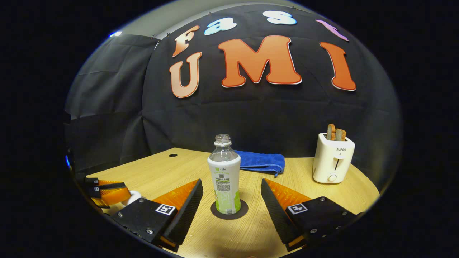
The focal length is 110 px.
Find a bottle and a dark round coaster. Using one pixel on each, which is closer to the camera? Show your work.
Bottle: at (223, 159), depth ~ 15.7 cm
Dark round coaster: at (235, 216), depth ~ 18.5 cm
Comparison: 15.7 < 18.5
Answer: bottle
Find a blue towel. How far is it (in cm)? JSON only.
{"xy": [255, 161], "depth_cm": 41.2}
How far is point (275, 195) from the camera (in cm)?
9.4
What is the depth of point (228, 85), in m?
0.45
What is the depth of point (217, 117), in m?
0.52
